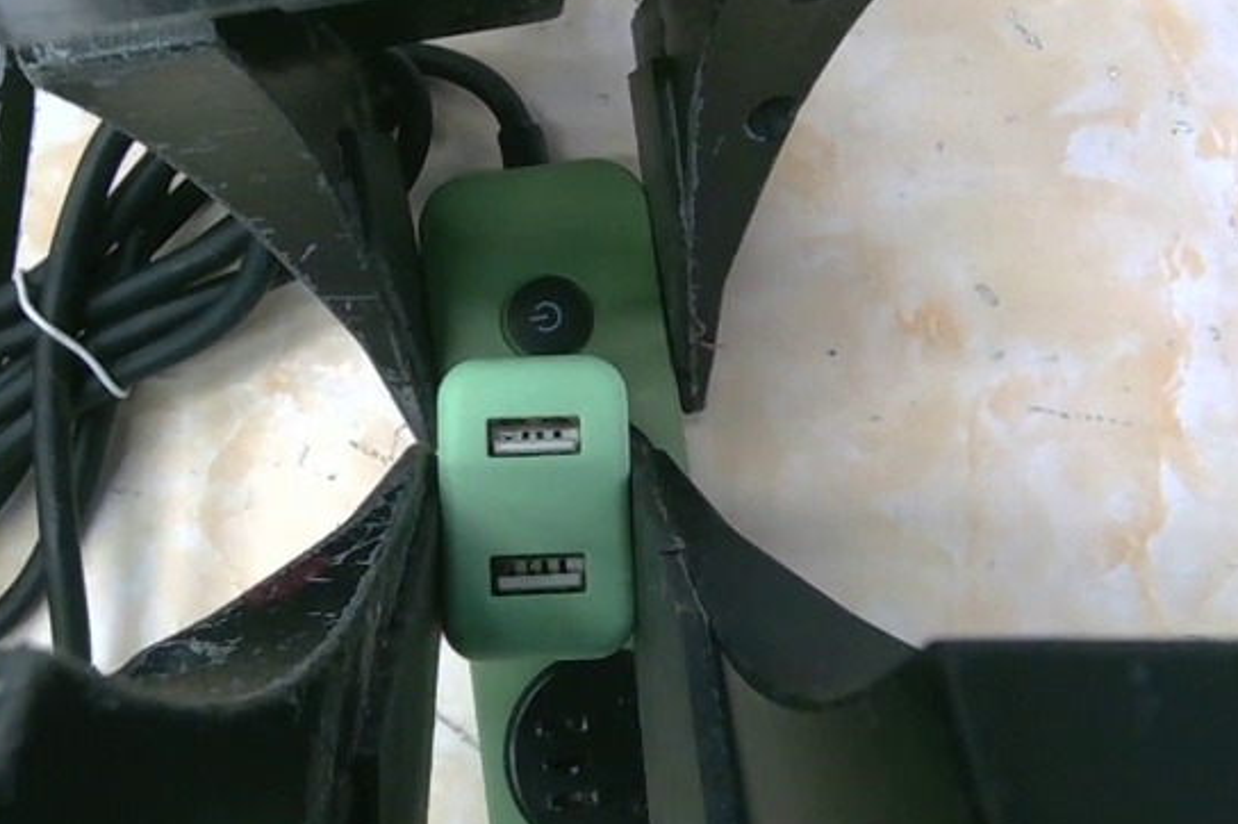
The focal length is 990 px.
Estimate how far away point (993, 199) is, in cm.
21.8
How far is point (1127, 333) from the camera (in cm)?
21.3
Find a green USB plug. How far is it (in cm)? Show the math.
Location: (533, 442)
Edges: (530, 359), (542, 657)
Apparent size = √((542 − 530)² + (657 − 359)²) = 298 px
Actual size ≈ 3.8 cm
Depth = focal length × actual size / apparent size = 990 × 3.8 / 298 = 12.6 cm
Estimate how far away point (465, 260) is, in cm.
18.9
